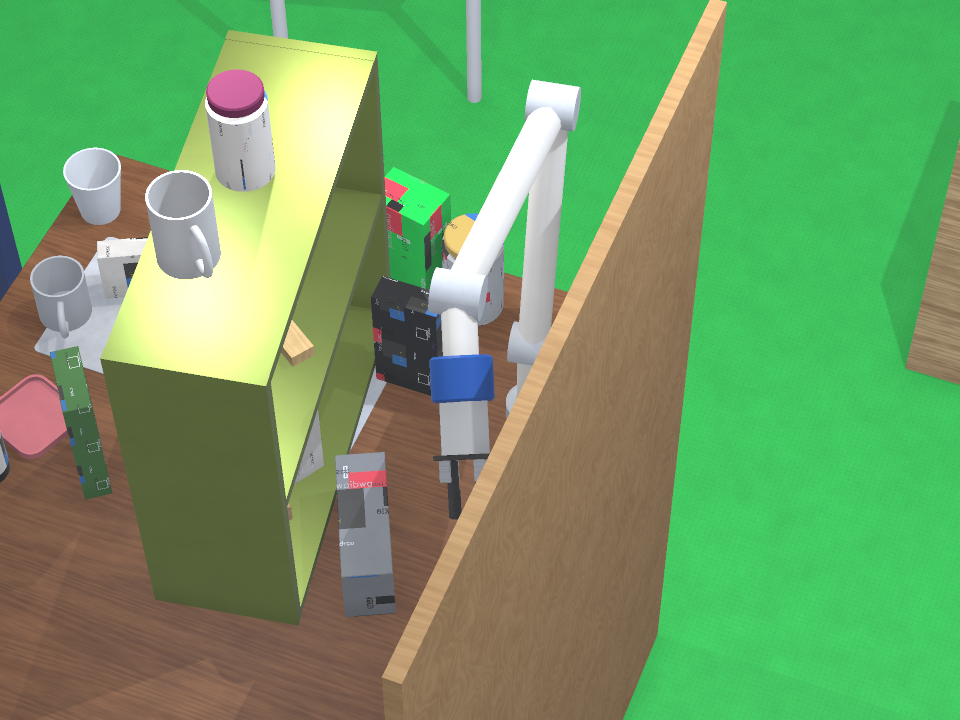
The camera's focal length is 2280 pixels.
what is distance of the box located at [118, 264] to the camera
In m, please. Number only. 3.07
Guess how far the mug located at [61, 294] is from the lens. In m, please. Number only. 3.13
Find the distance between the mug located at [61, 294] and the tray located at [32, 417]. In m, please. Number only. 0.21
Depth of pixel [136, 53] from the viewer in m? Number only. 4.59
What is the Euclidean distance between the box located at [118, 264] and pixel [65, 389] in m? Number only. 0.32
